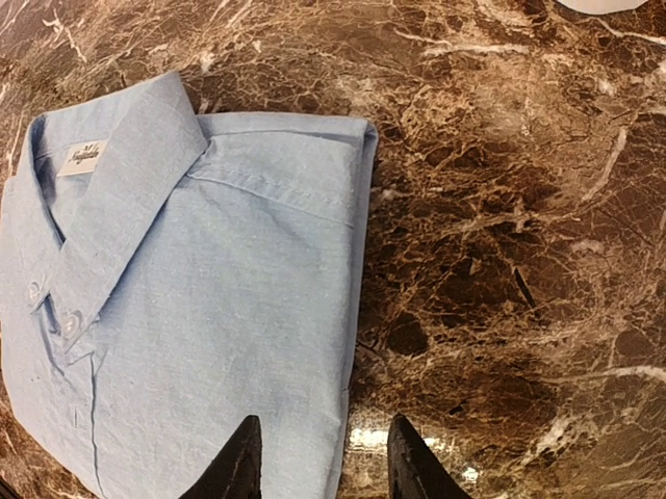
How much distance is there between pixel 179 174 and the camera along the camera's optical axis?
14.8 centimetres

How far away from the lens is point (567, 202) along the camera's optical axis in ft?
0.38

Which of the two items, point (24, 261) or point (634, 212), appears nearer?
point (634, 212)

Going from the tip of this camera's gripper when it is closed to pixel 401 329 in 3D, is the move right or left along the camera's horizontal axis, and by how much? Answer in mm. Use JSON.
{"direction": "right", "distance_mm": 30}

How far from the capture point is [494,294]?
12.4 cm

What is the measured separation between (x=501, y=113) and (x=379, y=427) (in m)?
0.14

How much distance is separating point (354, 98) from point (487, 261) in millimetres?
87

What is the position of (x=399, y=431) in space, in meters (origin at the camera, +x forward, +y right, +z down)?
(0.081, 0.019, 0.046)

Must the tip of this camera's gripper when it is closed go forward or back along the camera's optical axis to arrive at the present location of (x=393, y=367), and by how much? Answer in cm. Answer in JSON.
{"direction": "forward", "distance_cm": 4.0}

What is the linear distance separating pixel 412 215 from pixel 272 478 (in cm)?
12.6

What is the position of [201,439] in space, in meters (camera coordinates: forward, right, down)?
(0.143, -0.057, 0.088)

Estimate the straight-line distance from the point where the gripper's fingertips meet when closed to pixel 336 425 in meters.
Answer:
0.04

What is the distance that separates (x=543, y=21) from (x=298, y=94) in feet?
0.40

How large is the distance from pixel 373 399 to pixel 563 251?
0.315 feet

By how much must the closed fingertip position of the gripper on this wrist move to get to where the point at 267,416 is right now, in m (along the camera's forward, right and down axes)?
(0.042, -0.023, 0.017)

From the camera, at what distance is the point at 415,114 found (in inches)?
5.33

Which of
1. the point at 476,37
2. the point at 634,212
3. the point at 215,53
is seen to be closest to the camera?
the point at 634,212

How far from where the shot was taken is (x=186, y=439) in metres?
0.15

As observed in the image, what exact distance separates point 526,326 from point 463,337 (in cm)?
2.5

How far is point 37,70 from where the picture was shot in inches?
9.22

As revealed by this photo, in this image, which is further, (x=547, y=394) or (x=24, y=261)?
(x=24, y=261)

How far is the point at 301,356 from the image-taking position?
0.442 ft

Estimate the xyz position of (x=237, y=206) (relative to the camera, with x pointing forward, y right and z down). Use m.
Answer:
(0.142, -0.035, -0.018)

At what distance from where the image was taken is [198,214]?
0.15m

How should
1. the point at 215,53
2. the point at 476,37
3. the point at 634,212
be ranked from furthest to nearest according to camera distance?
the point at 215,53, the point at 476,37, the point at 634,212

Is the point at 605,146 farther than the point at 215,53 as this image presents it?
No

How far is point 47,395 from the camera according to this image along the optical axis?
16.8cm
